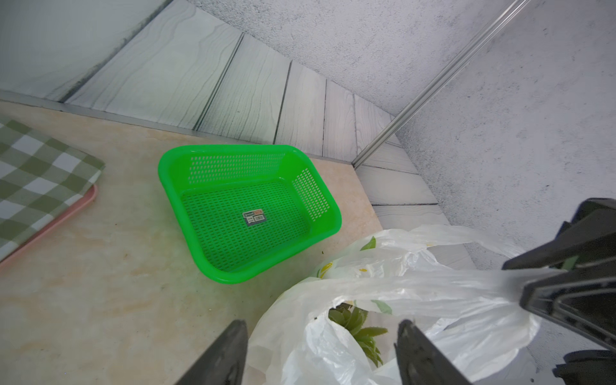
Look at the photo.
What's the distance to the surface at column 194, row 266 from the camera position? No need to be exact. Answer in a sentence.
I'd say 0.40 m.
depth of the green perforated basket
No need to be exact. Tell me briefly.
Approximately 0.36 m.
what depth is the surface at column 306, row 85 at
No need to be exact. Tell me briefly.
0.59 m, roughly.
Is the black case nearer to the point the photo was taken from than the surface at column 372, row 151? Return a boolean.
I can't spot any black case.
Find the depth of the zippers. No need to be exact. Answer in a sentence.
This photo doesn't show any zippers.
